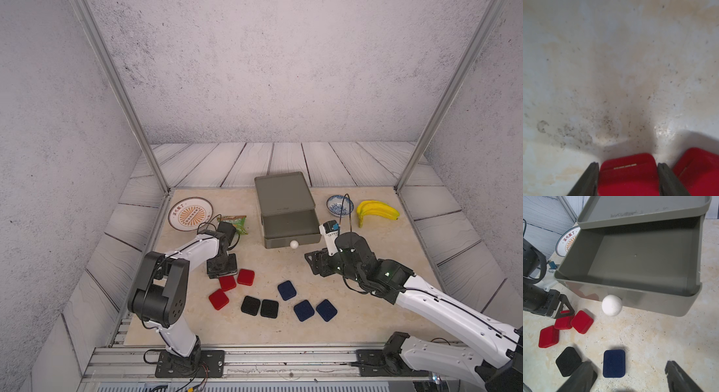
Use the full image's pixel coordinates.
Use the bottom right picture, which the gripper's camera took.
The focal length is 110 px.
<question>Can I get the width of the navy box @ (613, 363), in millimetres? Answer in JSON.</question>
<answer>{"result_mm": 56}</answer>
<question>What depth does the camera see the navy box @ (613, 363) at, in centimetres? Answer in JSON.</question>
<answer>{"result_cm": 26.5}</answer>
